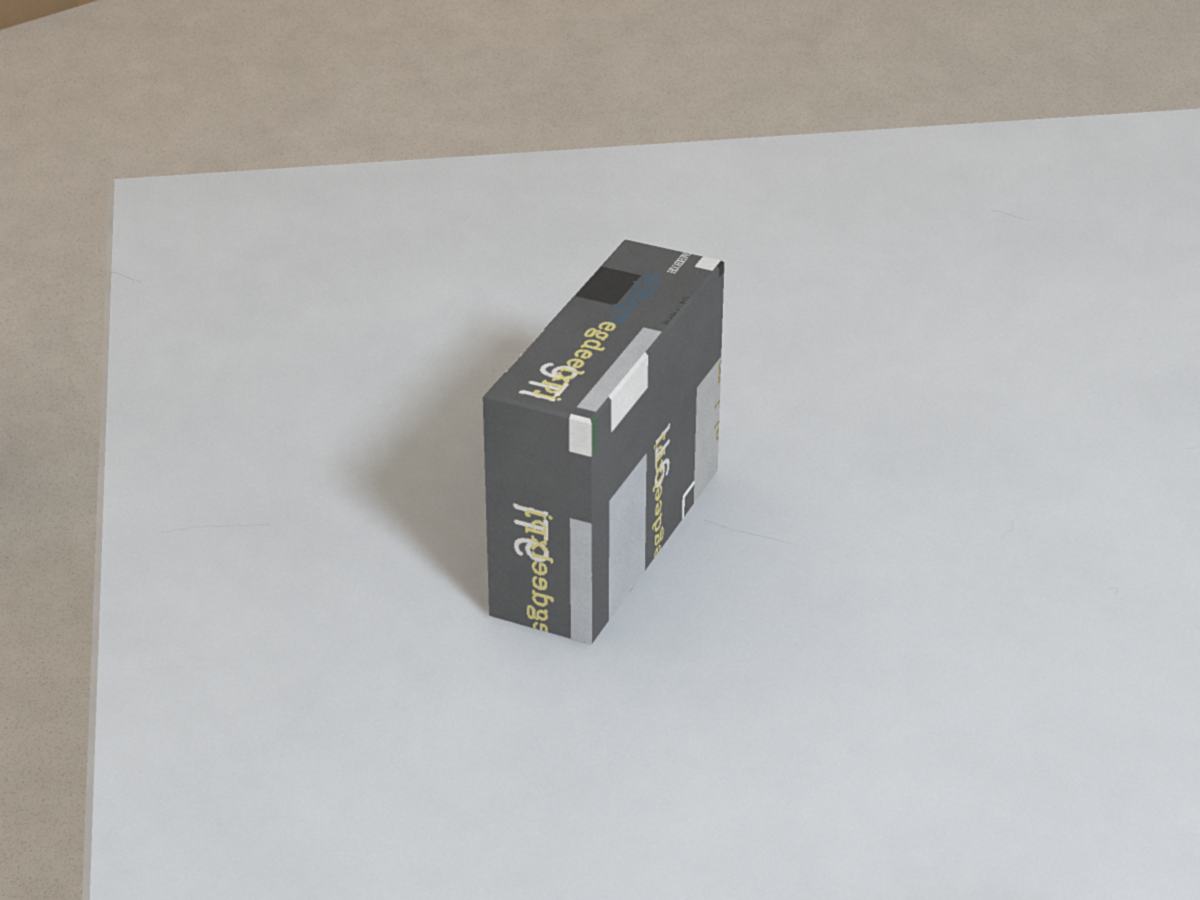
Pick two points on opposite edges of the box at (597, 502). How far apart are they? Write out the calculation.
True size ≈ 10.0 cm
Edges: (593, 641), (606, 260)
Size in the image = sqrt((606 - 593)^2 + (641 - 260)^2) = 381 px
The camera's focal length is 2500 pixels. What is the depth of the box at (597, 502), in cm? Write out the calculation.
Distance = focal length * true size / size in the image = 2500 * 10.0 / 381 = 65.6 cm
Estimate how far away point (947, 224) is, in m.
0.815
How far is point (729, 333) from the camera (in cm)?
75.9
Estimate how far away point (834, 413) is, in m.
0.722
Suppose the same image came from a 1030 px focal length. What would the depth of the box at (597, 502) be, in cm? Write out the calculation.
Distance = focal length * true size / size in the image = 1030 * 10.0 / 381 = 27.0 cm
